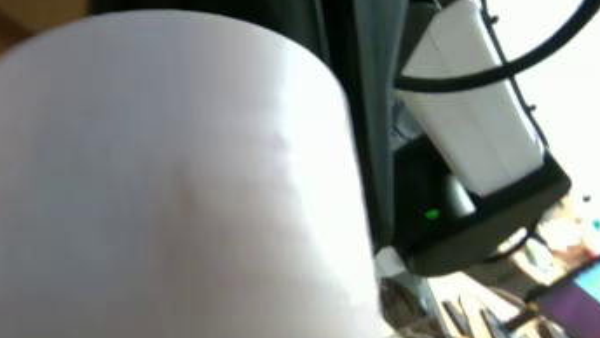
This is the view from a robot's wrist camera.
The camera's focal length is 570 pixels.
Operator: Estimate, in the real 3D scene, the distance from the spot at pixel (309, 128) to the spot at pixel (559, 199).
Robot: 0.367 meters.
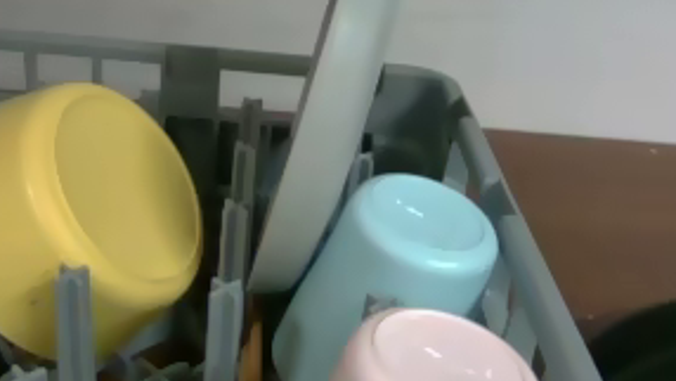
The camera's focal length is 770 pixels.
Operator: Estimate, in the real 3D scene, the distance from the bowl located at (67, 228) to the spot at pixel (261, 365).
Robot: 0.107 meters.
